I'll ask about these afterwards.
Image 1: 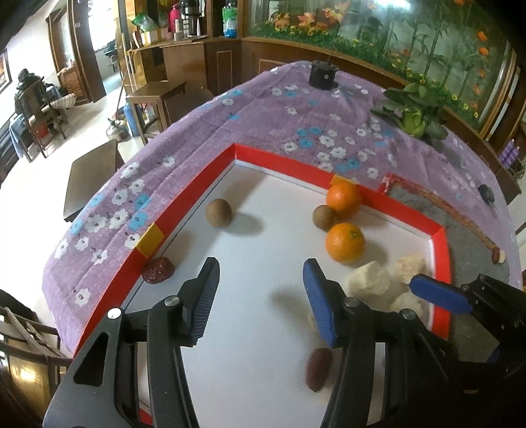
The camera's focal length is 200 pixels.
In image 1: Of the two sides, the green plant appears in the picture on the right.
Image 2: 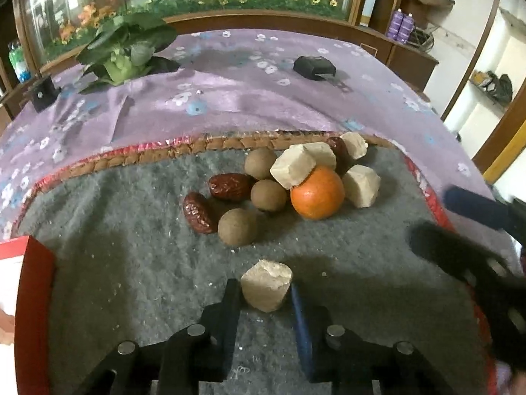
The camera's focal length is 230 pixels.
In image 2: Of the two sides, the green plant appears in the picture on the left.
